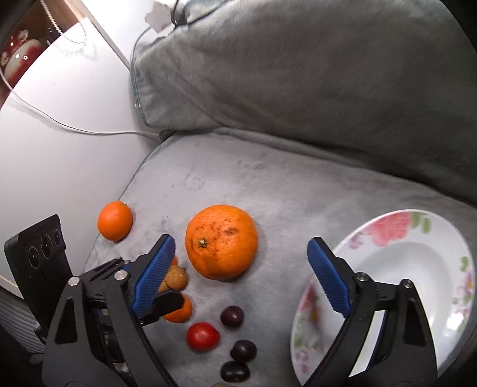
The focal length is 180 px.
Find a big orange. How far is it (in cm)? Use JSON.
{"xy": [221, 241], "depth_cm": 14.3}
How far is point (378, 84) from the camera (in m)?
0.09
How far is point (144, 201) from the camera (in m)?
0.30
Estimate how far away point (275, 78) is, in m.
0.15
